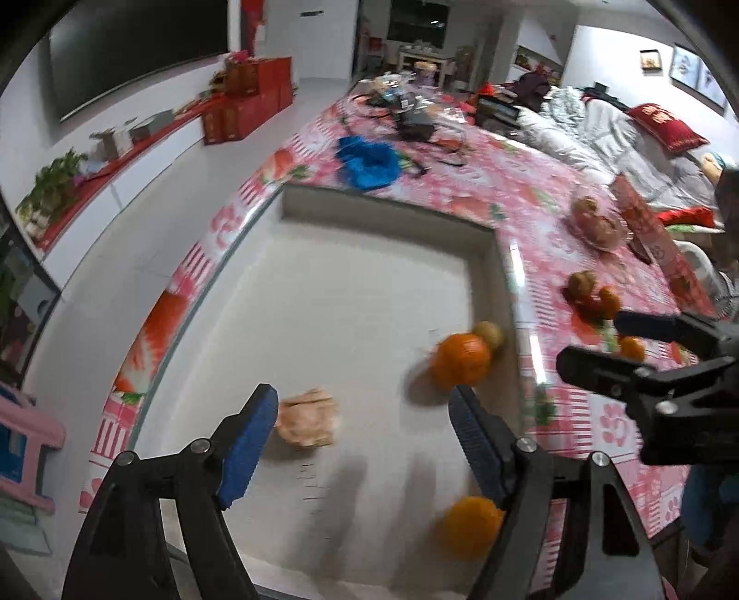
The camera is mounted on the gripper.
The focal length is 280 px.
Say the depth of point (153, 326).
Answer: Close to 15.0 centimetres.
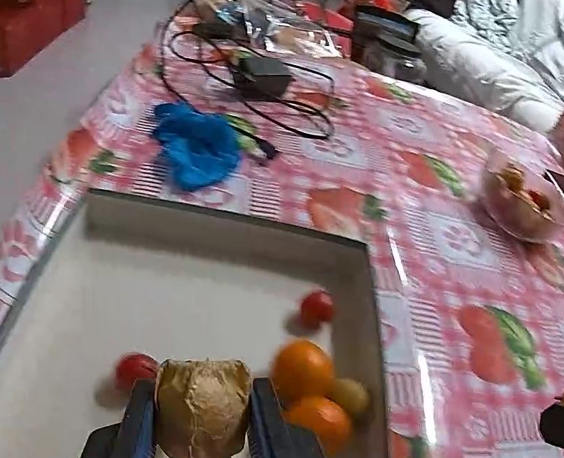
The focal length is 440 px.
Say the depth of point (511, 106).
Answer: Close to 147.7 centimetres.
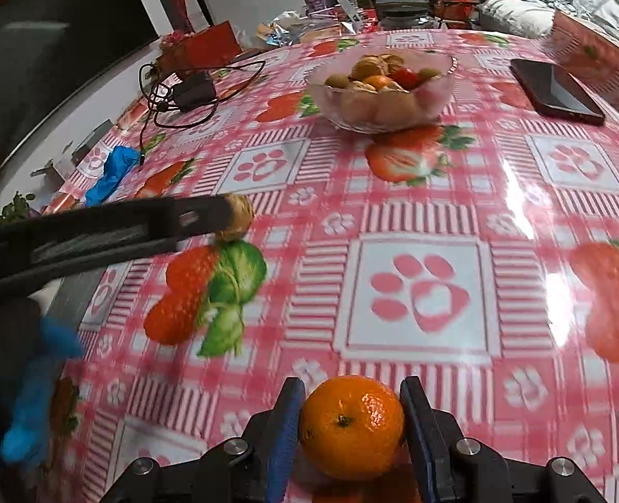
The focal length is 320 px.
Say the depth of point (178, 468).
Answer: Close to 6.5 centimetres.
